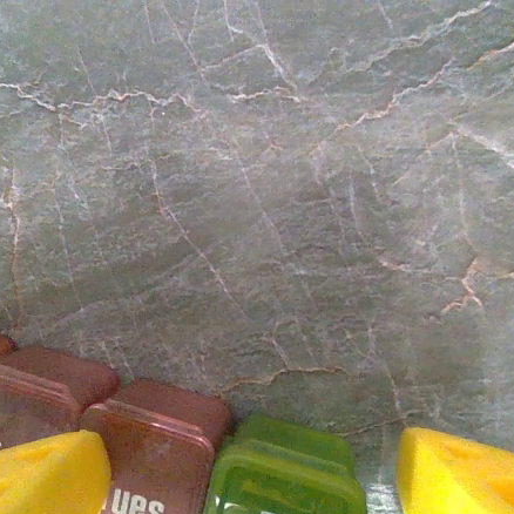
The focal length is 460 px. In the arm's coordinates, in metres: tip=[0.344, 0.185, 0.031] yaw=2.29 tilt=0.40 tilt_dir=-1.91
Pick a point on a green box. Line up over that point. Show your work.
Green box: at (278, 511)
Spot straight below the gripper: (249, 450)
Offset right in the image ≈ 0.007 m
Offset up in the image ≈ -0.007 m
Image right, in the arm's axes = (cos(yaw), sin(yaw)) = (cos(2.29), sin(2.29)) = (-0.659, 0.752)
Image up, in the arm's axes = (-sin(yaw), cos(yaw)) = (-0.752, -0.659)
Move = offset right · image right + offset up · image up = 0.007 · (-0.659, 0.752) + (-0.007) · (-0.752, -0.659) = (0.001, 0.010) m
Goal = tip + move = (0.344, 0.185) + (0.001, 0.010) = (0.345, 0.195) m
Distance to move = √(0.001² + 0.010²) = 0.010 m
Lined up before moving (within 0.02 m)? 0.010 < 0.02, so yes
